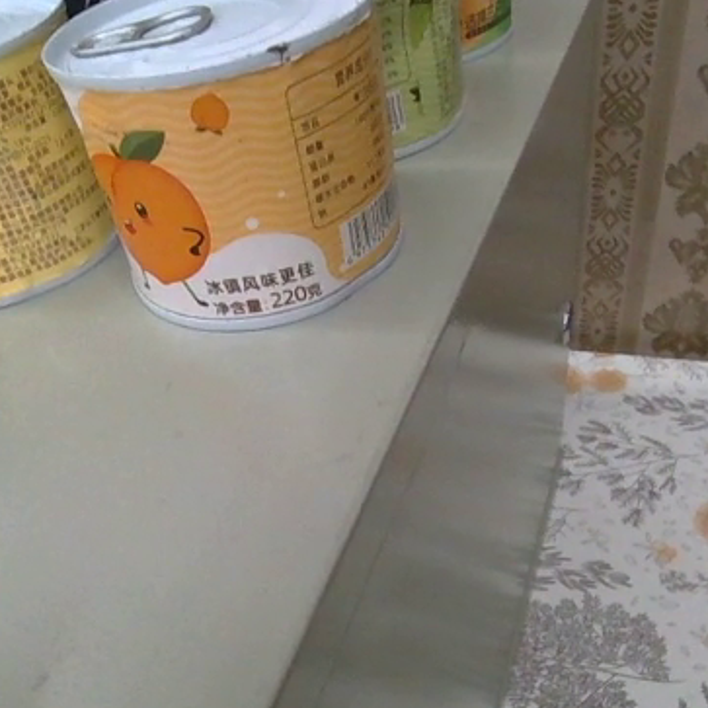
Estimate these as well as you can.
<question>If the image were cropped to keep only x >= width / 2, would the peach can seen at x=223, y=90 be cut out?</question>
<answer>yes</answer>
<question>Imagine arms parked at each side of the frame. Which arm, right or left, would need to stretch less to reach the peach can seen at x=223, y=90?</question>
<answer>left</answer>
